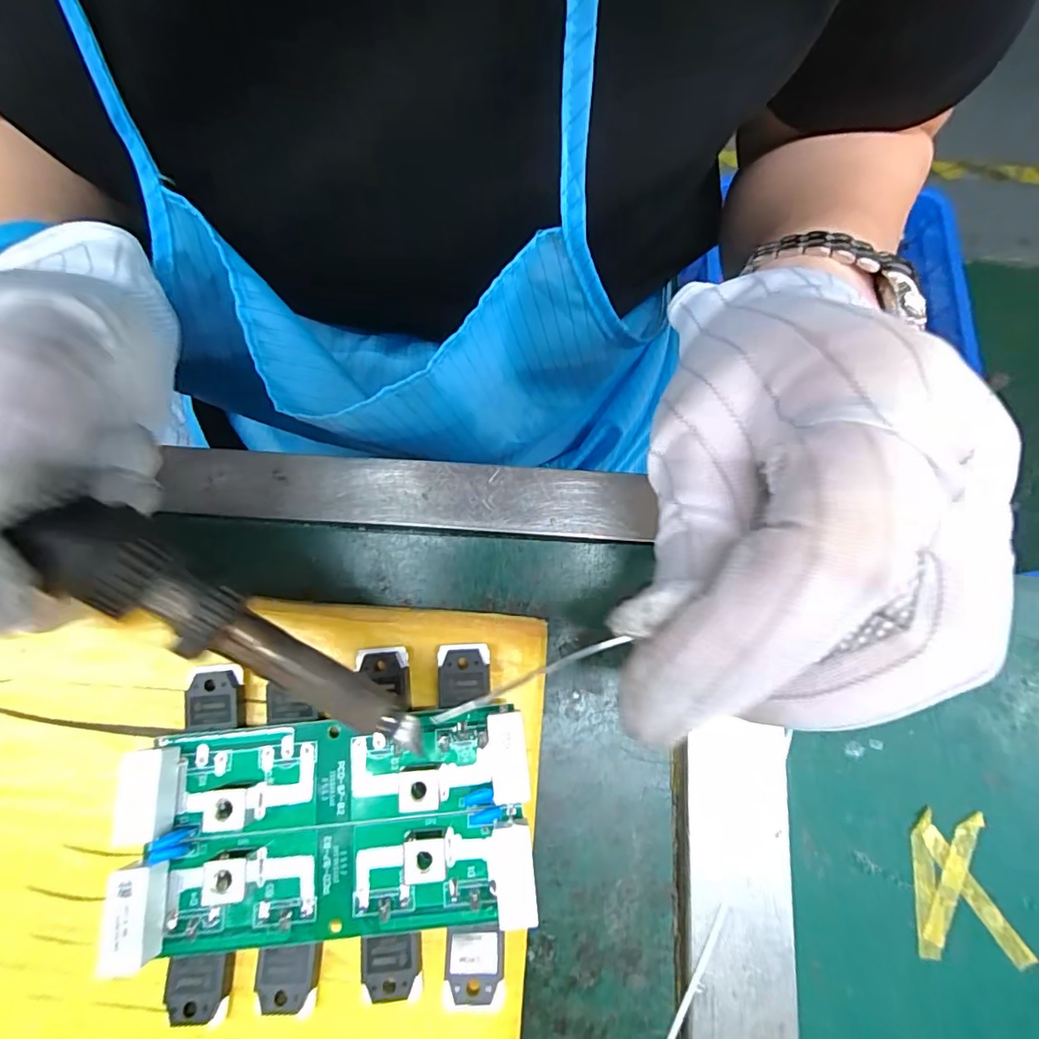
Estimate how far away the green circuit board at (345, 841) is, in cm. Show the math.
Opposite edges: (108, 883), (531, 832)
Actual size ~ 11.5 cm
Apparent size = sqrt((531 - 108)**2 + (883 - 832)**2) = 426 px
Focal length ~ 520 px
Distance = focal length * actual size / apparent size = 520 * 11.5 / 426 = 14.0 cm
